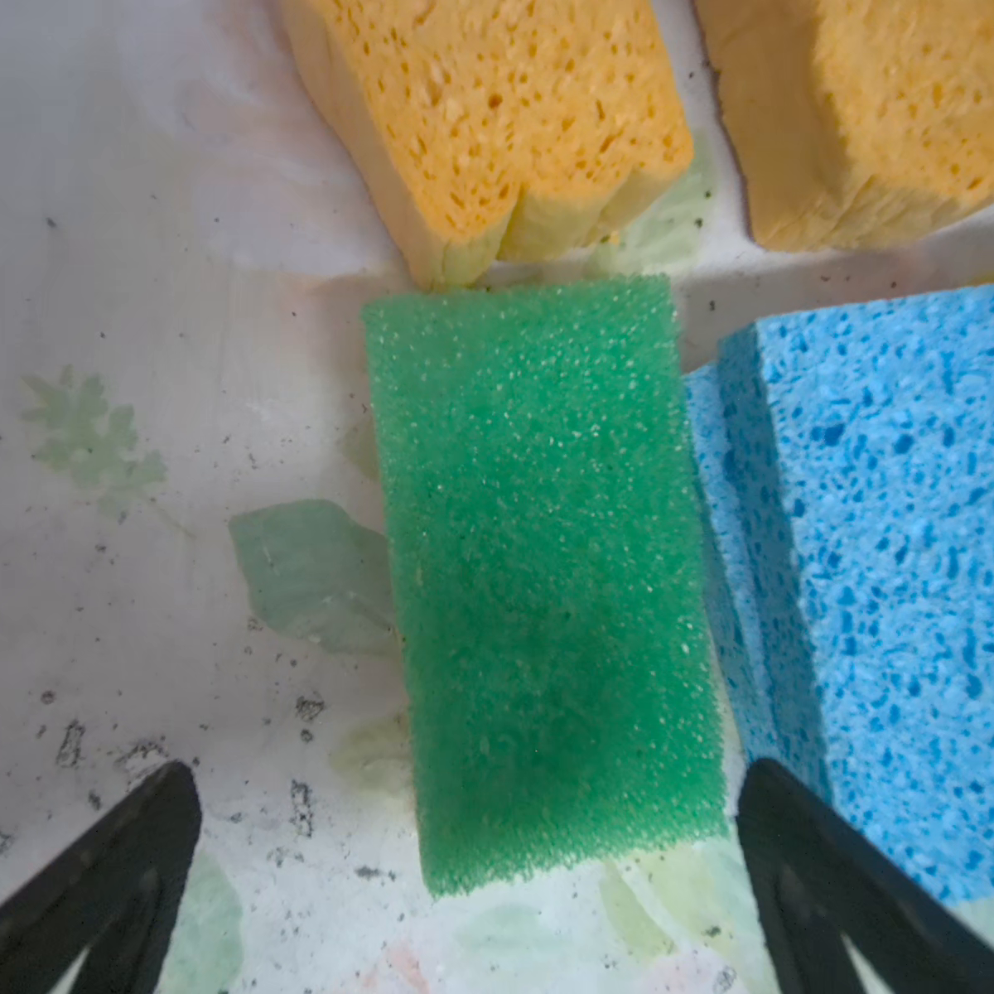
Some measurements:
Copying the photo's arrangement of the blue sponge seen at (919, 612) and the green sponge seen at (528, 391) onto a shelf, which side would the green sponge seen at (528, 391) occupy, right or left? left
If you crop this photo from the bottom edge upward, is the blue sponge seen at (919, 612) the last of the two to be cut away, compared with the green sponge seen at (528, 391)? no
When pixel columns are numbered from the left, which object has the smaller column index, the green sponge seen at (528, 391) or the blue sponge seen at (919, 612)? the green sponge
